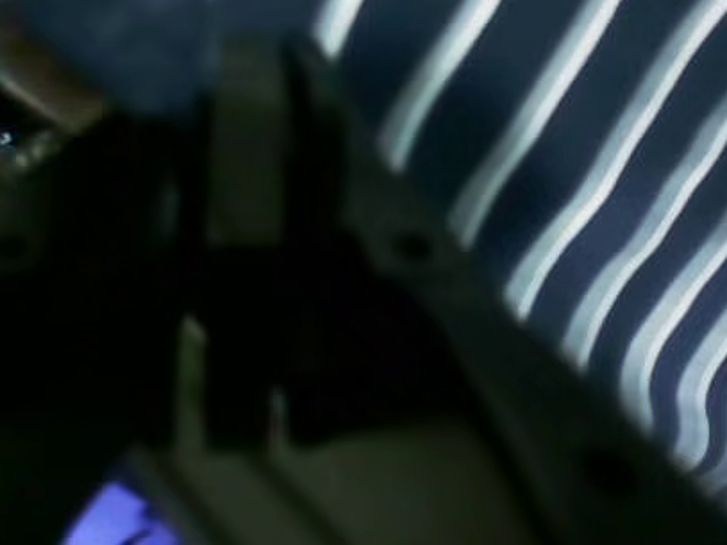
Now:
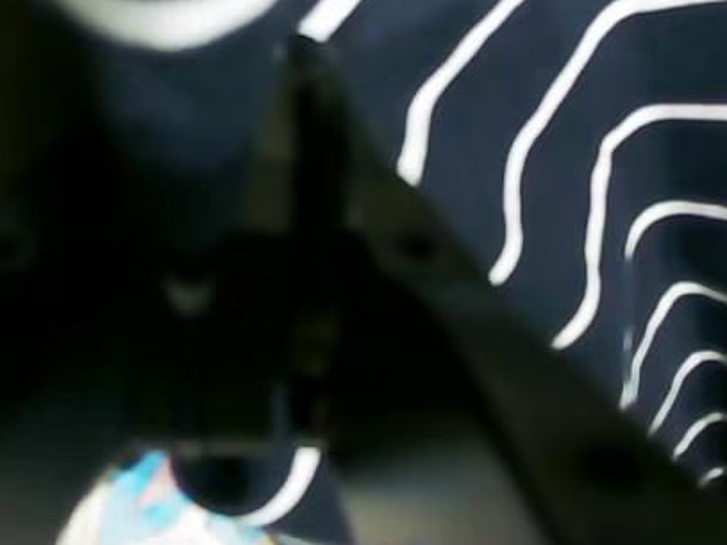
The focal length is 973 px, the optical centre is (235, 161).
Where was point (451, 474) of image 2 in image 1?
on the gripper
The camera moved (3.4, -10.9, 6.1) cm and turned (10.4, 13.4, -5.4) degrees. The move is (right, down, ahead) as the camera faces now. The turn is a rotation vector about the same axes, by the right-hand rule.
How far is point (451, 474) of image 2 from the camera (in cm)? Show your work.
Match in image 1: it moves with the camera, so can't triangulate
Depth ≈ 7.4 cm
